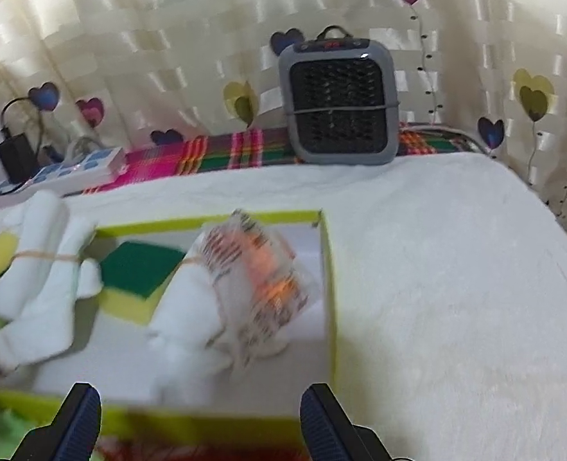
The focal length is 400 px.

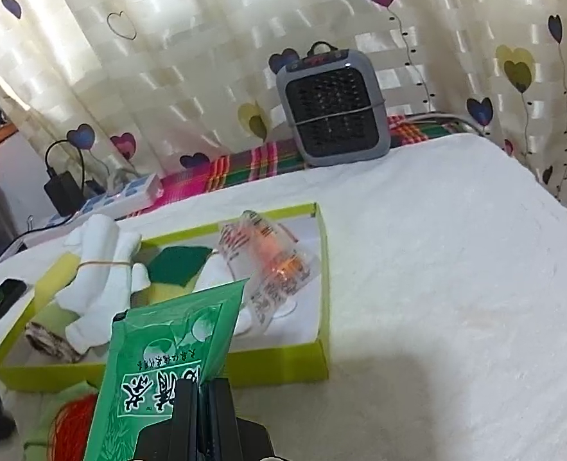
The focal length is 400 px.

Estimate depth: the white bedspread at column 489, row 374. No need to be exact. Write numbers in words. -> one hundred eighty-seven millimetres
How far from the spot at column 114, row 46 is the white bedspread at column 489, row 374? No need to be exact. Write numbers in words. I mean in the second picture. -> five hundred seventy-nine millimetres
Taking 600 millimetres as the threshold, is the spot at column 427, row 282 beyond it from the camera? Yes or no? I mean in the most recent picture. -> no
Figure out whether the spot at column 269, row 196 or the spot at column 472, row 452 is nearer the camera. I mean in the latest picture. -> the spot at column 472, row 452
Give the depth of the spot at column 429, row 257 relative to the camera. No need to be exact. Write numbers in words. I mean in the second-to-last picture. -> two hundred sixty-five millimetres
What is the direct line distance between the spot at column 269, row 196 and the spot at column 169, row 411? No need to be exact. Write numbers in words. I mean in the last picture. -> three hundred forty-nine millimetres
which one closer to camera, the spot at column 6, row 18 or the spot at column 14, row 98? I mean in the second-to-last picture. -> the spot at column 6, row 18
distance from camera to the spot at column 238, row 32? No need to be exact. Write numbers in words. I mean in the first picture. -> four hundred sixty-five millimetres
